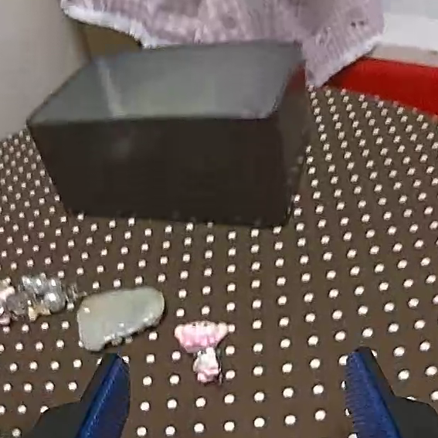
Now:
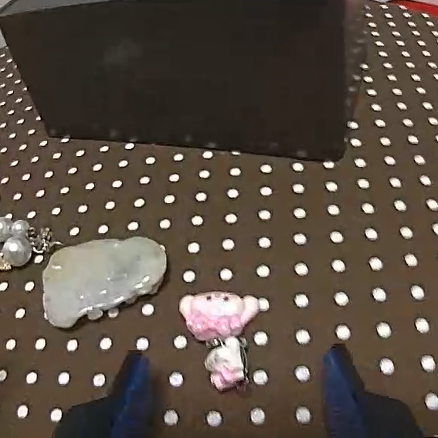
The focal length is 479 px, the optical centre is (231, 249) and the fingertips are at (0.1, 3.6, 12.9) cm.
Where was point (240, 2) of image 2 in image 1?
[204, 121]
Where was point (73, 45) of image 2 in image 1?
[86, 147]
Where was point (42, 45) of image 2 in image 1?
[61, 145]
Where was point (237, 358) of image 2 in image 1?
[214, 361]
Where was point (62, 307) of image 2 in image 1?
[92, 336]
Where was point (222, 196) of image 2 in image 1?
[201, 256]
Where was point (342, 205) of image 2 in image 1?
[286, 258]
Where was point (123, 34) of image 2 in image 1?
[122, 136]
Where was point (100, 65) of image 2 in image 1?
[106, 160]
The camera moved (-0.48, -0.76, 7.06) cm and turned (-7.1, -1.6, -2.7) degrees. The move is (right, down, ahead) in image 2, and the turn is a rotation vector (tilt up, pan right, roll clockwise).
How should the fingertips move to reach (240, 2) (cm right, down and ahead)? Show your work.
Same point in image 1: (204, 121)
Lens distortion: too large to triangulate
Depth by eye ≈ 13.7 cm
Right of the camera ≈ 0.3 cm
Down from the camera ≈ -7.8 cm
From the fingertips = (right, down, depth) − fingertips = (0.3, -7.8, 13.7) − (0.1, 3.6, 12.9) = (0.2, -11.4, 0.8) cm
Would the fingertips close on that exact spot? no
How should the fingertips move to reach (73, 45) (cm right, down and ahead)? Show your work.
Same point in image 1: (86, 147)
Lens distortion: too large to triangulate
Depth by eye ≈ 16.9 cm
Right of the camera ≈ -6.2 cm
Down from the camera ≈ -8.0 cm
From the fingertips = (right, down, depth) − fingertips = (-6.2, -8.0, 16.9) − (0.1, 3.6, 12.9) = (-6.3, -11.6, 4.0) cm
Would the fingertips close on that exact spot? no
